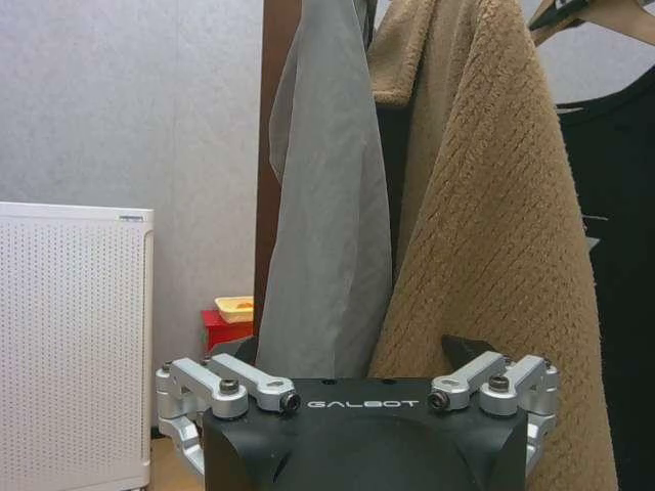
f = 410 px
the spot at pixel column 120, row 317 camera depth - 52.5 in
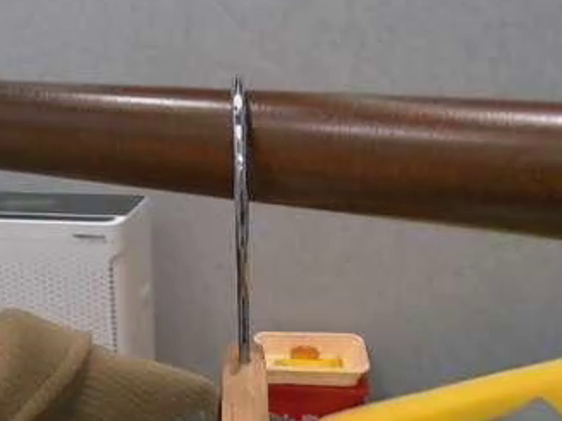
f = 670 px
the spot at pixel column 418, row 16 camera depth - 53.9 in
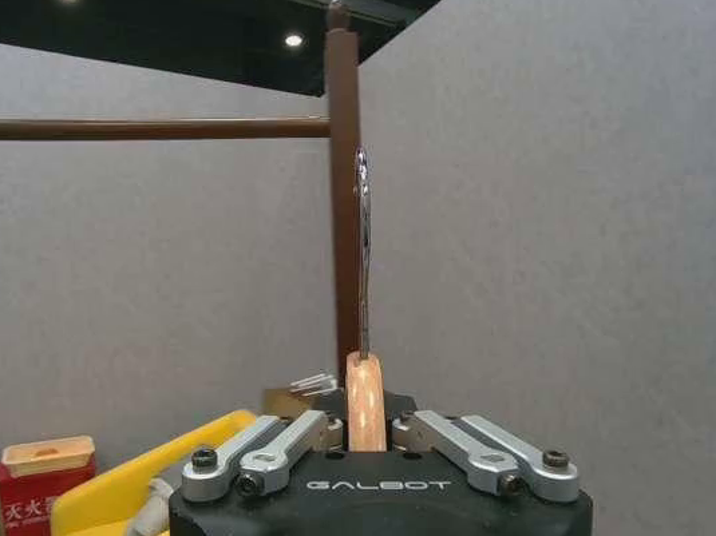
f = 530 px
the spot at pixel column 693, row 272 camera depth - 32.5 in
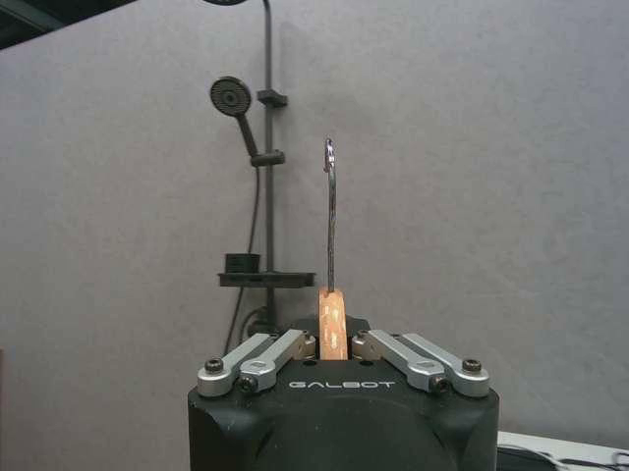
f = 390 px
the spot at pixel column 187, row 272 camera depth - 53.1 in
